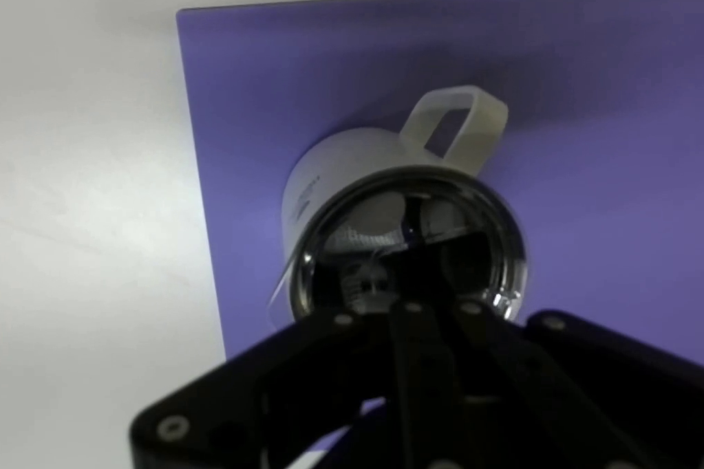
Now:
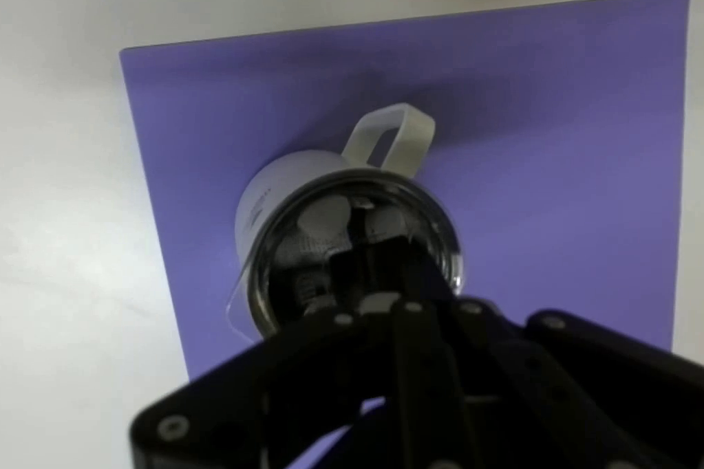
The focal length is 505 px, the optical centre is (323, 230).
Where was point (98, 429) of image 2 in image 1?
[137, 388]
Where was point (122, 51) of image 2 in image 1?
[179, 12]
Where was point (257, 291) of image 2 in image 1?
[300, 291]
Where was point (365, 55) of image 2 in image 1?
[435, 27]
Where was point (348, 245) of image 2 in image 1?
[403, 246]
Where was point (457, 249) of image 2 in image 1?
[519, 260]
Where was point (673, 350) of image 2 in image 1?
out of view
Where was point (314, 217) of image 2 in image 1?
[366, 215]
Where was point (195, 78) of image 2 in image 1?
[251, 45]
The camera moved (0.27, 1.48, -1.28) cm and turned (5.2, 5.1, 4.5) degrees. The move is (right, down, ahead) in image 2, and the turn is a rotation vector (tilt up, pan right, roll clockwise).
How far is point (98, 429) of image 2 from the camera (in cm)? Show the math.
Match in image 1: (137, 388)
Lens distortion: small
With the camera's turn undone = (137, 388) rotated by (-5.2, -5.1, -4.5) degrees = (92, 464)
Disparity in y = 464 - 429 = 35 px
Pixels from centre = 464 - 230 = 234 px
Depth = (focal length × move down - pixels from centre × move ahead) / disparity = (505 × 1.48 - 234 × (-1.28)) / 35 = (747.4 - (-299.52)) / 35 = 1046.92 / 35 = 29.9 cm
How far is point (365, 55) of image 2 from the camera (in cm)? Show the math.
Match in image 1: (435, 27)
Lens distortion: small
With the camera's turn undone = (435, 27) rotated by (-5.2, -5.1, -4.5) degrees = (372, 75)
Disparity in y = 75 - 55 = 20 px
Pixels from centre = 75 - 230 = -155 px
Depth = (focal length × move down - pixels from centre × move ahead) / disparity = (505 × 1.48 - (-155) × (-1.28)) / 20 = (747.4 - 198.4) / 20 = 549 / 20 = 27.4 cm
